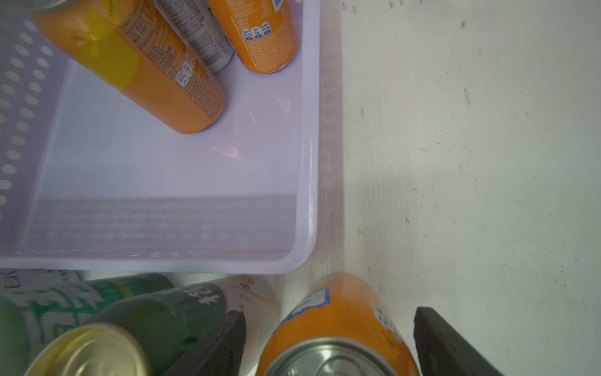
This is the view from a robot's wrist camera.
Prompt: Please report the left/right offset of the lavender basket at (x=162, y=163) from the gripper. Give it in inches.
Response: Approximately 6.4 in left.

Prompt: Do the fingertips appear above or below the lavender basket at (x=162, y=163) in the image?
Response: The fingertips appear below the lavender basket at (x=162, y=163) in the image.

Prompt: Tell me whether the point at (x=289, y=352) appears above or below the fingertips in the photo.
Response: In the photo, the point at (x=289, y=352) is below the fingertips.

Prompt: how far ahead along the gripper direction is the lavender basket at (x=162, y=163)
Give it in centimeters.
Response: I'd say 14.6 cm.

